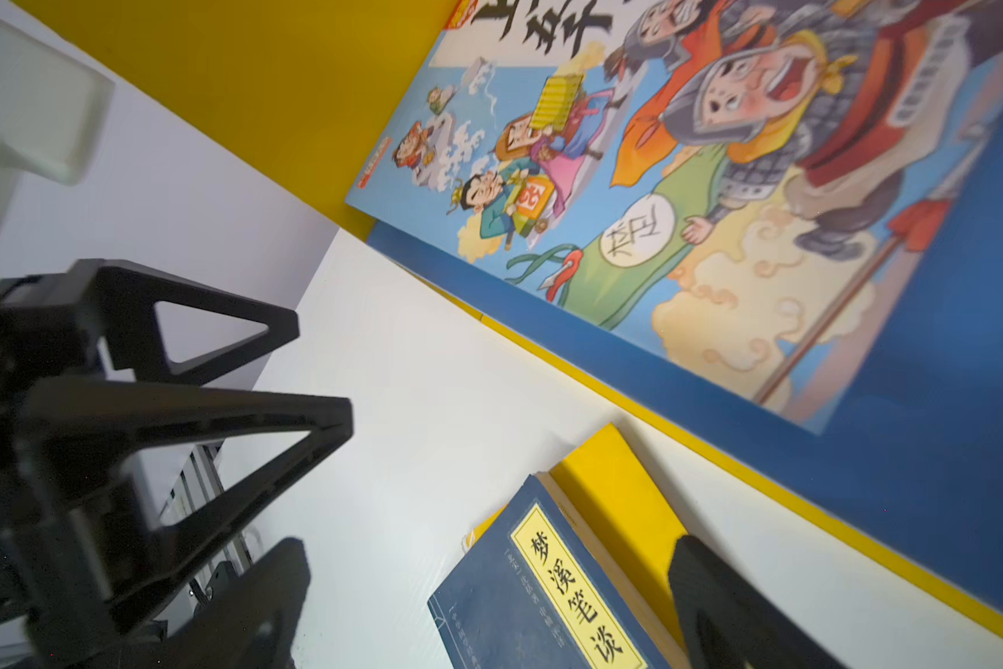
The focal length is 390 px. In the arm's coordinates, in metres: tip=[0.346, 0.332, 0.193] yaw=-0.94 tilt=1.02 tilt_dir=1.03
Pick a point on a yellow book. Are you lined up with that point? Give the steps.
Yellow book: at (617, 497)
Spot straight below the gripper: (644, 548)
Gap right in the picture ≈ -0.011 m
Gap up in the picture ≈ 0.027 m
Picture right, in the arm's axes = (cos(yaw), sin(yaw)) = (cos(-0.94), sin(-0.94)) = (0.590, -0.808)
Picture up, in the arm's axes = (-sin(yaw), cos(yaw)) = (0.808, 0.590)
Move = gap right × picture right + gap up × picture up = -0.011 × (0.590, -0.808) + 0.027 × (0.808, 0.590) = (0.015, 0.025) m
Target = tip + move = (0.346, 0.332) + (0.015, 0.025) = (0.361, 0.357) m
Length of the move = √(0.015² + 0.025²) = 0.029 m
Lined up (within 0.02 m)? 0.029 ≥ 0.02, so no
